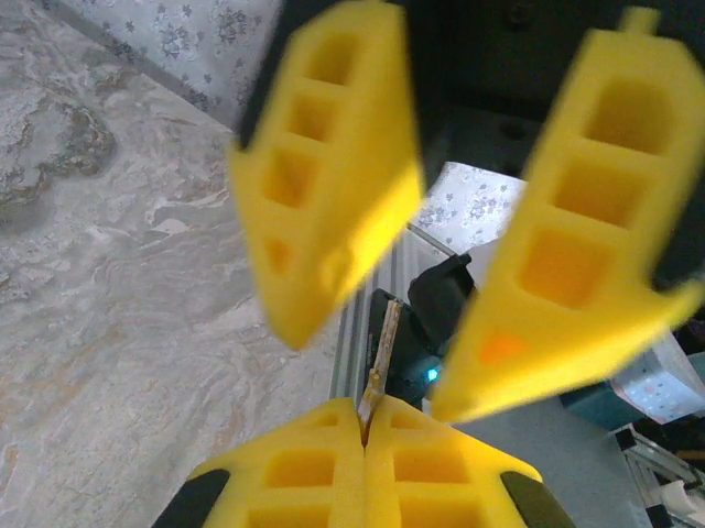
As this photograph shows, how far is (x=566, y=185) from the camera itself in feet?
0.205

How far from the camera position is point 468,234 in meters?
0.748

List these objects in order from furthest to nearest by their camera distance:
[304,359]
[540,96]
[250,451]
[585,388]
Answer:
[585,388] → [304,359] → [540,96] → [250,451]

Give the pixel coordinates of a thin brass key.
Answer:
(380, 358)

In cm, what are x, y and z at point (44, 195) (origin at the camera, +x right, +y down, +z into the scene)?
(-26.5, -5.9, 36.1)

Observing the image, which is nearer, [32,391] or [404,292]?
[32,391]

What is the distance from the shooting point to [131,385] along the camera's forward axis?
30.8cm

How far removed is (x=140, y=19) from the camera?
0.580 m

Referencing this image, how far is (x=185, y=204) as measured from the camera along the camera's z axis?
0.455 meters

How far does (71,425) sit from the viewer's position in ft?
0.890

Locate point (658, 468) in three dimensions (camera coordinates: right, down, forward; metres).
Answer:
(0.491, 0.333, 0.698)

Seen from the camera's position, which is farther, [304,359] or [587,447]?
[587,447]

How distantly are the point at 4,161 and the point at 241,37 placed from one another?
0.346 m

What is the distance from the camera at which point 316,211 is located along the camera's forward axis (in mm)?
74

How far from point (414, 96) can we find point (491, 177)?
634 mm

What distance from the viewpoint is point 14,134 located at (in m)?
0.381

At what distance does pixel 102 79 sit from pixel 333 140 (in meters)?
0.553

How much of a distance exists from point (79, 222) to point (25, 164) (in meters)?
0.071
